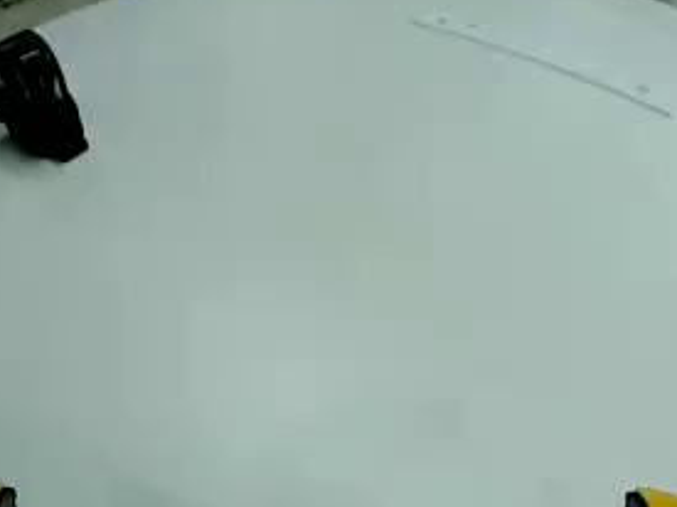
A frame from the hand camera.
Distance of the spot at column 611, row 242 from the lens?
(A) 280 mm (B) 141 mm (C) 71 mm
(A)
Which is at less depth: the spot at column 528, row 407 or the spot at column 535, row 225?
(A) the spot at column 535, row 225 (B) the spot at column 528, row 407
(B)
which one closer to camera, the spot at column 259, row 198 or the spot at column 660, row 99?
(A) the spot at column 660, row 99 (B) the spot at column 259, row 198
(B)
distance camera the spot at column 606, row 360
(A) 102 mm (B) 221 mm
(B)
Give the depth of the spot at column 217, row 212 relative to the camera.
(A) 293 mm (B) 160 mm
(A)
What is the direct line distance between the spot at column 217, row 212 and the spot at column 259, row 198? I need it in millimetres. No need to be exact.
26 mm
